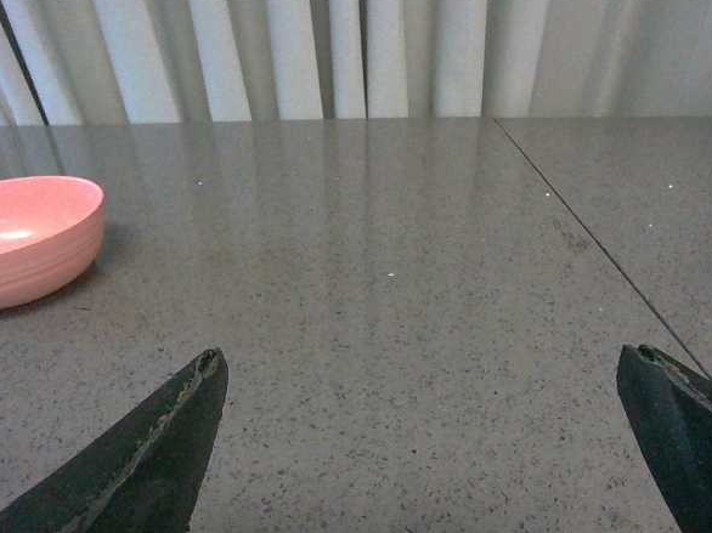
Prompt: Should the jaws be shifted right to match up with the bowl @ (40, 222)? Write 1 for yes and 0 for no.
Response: 0

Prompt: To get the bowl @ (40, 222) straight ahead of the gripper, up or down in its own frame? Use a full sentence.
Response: In the gripper's own frame, pointing straight at the bowl @ (40, 222) requires the gripper to move down.

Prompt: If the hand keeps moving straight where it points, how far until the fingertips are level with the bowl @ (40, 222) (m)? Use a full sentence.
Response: For the fingertips to be even with the bowl @ (40, 222), the arm must advance 0.273 m.

